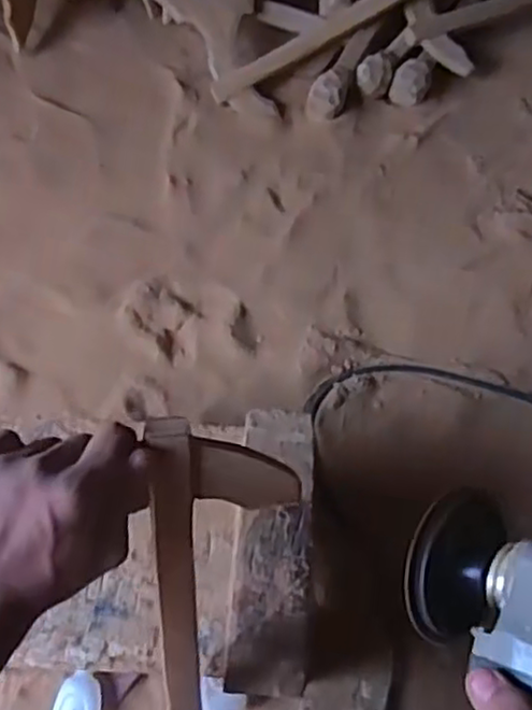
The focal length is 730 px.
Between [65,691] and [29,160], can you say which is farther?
[29,160]

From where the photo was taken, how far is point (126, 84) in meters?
1.056

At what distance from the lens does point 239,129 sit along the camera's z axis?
1.015 meters

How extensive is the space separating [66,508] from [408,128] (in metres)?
0.802

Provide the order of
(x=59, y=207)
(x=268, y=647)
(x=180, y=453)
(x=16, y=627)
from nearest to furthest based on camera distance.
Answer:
(x=16, y=627)
(x=180, y=453)
(x=268, y=647)
(x=59, y=207)

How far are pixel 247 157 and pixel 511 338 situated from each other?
1.366 feet

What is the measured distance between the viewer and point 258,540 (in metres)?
0.596

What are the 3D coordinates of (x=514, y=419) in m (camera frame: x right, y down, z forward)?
(0.283, 0.073, 0.832)

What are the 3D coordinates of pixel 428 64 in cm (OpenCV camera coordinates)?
(22.1, -39.4, 101.9)

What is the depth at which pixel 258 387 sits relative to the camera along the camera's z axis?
84.6cm

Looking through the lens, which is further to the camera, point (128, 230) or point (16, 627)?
point (128, 230)

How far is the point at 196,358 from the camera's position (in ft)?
2.845

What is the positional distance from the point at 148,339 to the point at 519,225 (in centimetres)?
48.9

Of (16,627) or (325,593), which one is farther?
(325,593)

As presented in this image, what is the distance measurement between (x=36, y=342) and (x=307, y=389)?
32.9cm

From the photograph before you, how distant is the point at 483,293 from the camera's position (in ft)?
2.936

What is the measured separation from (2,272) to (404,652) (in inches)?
25.29

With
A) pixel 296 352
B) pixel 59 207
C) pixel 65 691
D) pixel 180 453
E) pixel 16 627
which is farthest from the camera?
pixel 59 207

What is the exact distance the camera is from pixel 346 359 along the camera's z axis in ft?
2.831

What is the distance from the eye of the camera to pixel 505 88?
1.033 metres

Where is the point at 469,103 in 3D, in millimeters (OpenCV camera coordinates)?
(280, -344, 1028)

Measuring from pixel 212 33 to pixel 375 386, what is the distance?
53.5 centimetres

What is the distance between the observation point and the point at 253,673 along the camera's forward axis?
1.799 feet
